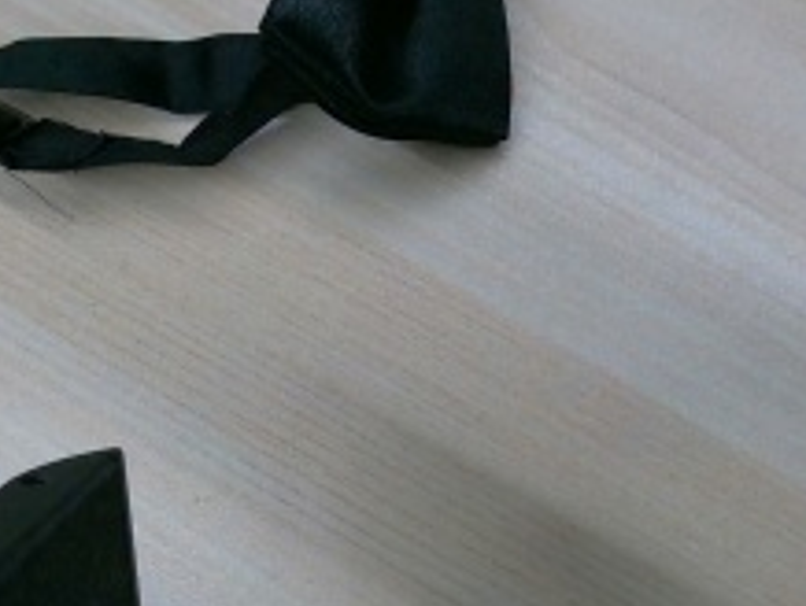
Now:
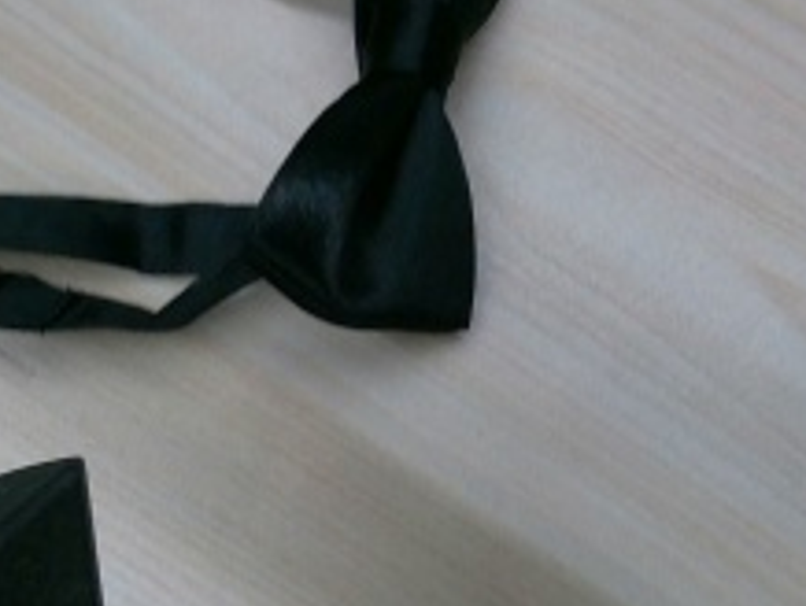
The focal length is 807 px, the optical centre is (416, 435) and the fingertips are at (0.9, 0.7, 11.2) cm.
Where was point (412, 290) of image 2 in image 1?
[445, 94]
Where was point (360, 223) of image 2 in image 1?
[384, 16]
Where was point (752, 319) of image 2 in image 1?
out of view
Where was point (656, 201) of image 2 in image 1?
out of view
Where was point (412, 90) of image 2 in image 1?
out of view
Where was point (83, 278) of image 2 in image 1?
[115, 124]
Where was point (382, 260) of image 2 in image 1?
[411, 56]
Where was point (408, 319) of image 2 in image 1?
[444, 132]
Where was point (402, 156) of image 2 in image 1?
out of view
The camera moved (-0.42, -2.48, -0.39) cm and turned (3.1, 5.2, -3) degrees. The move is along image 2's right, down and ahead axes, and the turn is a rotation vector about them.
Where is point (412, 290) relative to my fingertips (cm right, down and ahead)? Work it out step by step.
In image 1: (445, 94)
Lens distortion: small
Corrected for the turn = (445, 94) rotated by (-3.1, -5.2, 3) degrees = (388, 144)
Parallax in y = 144 - 290 = -146 px
Pixels from centre = 144 - 435 = -291 px
Depth = (focal length · move down - pixels from centre · move ahead) / parallax = (807 · (-2.48) - (-291) · (-0.39)) / (-146) = (-2001.36 - 113.49) / (-146) = -2114.85 / (-146) = 14.5 cm
Right of the camera = (x - centre x) · depth / focal length = (412 - 416) · 14.5 / 807 = -0.1 cm
Down from the camera = (y - centre y) · depth / focal length = (290 - 435) · 14.5 / 807 = -2.6 cm
Offset = (right, down, depth) - fingertips = (-0.1, -2.6, 14.5) - (0.9, 0.7, 11.2) = (-1.0, -3.3, 3.3) cm
Between the fingers? no
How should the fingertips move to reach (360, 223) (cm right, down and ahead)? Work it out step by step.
In image 1: (384, 16)
Lens distortion: small
Corrected for the turn = (384, 16) rotated by (-3.1, -5.2, 3) degrees = (333, 65)
Parallax in y = 65 - 223 = -158 px
Pixels from centre = 65 - 435 = -370 px
Depth = (focal length · move down - pixels from centre · move ahead) / parallax = (807 · (-2.48) - (-370) · (-0.39)) / (-158) = (-2001.36 - 144.3) / (-158) = -2145.66 / (-158) = 13.6 cm
Right of the camera = (x - centre x) · depth / focal length = (360 - 416) · 13.6 / 807 = -0.9 cm
Down from the camera = (y - centre y) · depth / focal length = (223 - 435) · 13.6 / 807 = -3.6 cm
Offset = (right, down, depth) - fingertips = (-0.9, -3.6, 13.6) - (0.9, 0.7, 11.2) = (-1.8, -4.3, 2.4) cm
Between the fingers? no
